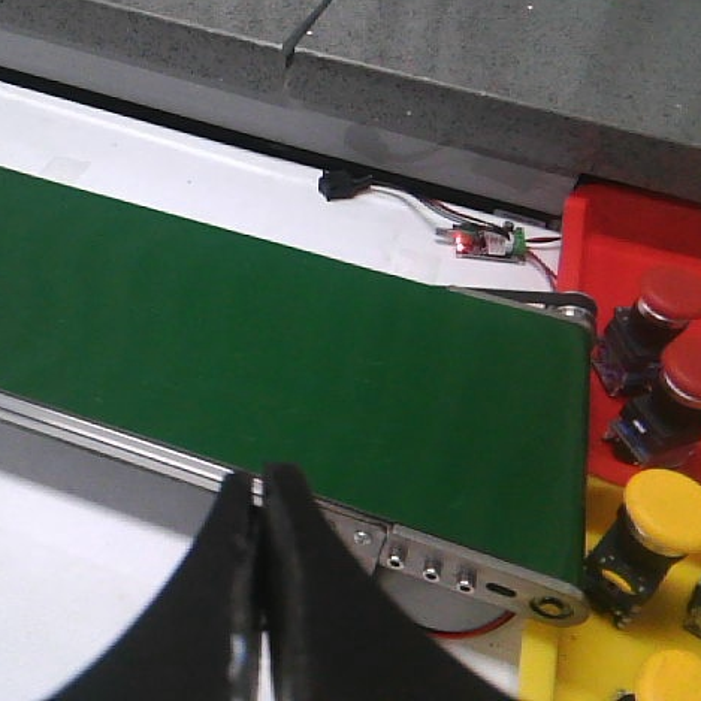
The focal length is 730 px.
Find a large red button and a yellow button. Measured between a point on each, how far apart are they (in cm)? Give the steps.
Large red button: pixel (674, 293), depth ≈ 39.2 cm
Yellow button: pixel (674, 514), depth ≈ 30.2 cm
Difference across the image ≈ 10.7 cm
Depth difference = 39.2 − 30.2 = 9.0 cm
Total distance = √(difference across the image² + depth difference²) = √(10.7² + 9.0²) = 14.0 cm
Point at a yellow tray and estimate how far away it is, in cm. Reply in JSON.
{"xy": [585, 662], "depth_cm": 33.4}
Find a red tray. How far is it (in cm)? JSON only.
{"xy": [622, 230], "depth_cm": 52.8}
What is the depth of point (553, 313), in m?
0.389
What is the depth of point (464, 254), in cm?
52.5
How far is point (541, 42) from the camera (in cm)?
55.1
